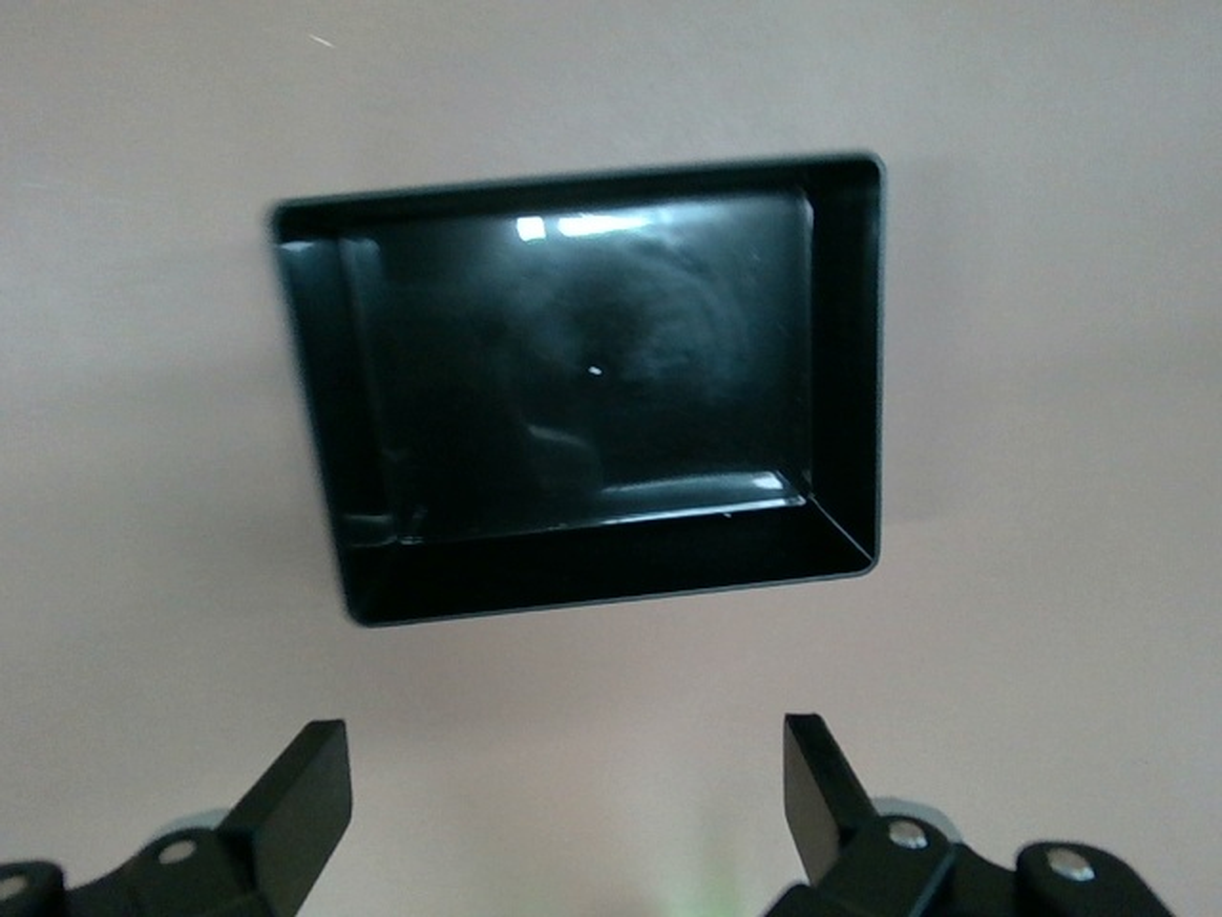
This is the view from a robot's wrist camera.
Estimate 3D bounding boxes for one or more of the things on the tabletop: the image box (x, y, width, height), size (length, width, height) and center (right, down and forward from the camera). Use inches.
1. black plastic tray: [273, 155, 609, 470], [12.8, 9.6, 3.3], [-0.3, -1.8, 18.1] in

